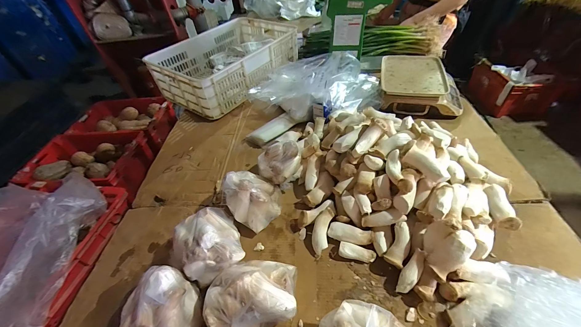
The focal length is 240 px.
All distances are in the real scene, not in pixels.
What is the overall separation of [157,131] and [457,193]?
1764 mm

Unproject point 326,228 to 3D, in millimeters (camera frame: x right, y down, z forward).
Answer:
(84, 152, 571)

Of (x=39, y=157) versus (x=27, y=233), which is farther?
(x=39, y=157)

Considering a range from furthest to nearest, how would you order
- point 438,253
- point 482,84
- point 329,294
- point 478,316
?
1. point 482,84
2. point 329,294
3. point 438,253
4. point 478,316

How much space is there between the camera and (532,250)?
511mm

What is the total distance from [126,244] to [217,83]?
1.876 ft

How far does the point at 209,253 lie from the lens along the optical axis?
1.572ft

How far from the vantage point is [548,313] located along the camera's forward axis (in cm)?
35.6

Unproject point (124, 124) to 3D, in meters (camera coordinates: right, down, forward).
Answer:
(-1.202, -0.282, 1.773)

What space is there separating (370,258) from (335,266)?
3.01 inches

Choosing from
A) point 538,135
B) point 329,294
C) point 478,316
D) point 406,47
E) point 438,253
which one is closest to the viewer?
point 478,316

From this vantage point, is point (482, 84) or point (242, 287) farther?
point (482, 84)

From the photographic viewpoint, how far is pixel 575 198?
4.629 ft

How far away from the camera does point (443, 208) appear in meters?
0.472

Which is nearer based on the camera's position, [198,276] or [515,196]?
[198,276]

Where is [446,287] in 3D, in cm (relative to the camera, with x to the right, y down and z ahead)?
(29.8, 23.7, 46.8)

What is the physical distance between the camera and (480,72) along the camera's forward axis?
2.170 meters

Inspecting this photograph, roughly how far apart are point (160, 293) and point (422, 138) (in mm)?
623

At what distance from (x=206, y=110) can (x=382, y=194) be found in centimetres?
69.5

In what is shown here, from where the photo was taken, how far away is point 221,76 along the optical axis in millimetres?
880

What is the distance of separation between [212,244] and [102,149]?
142.5 cm

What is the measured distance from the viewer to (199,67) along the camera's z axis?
1250mm

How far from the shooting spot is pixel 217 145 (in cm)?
85.4
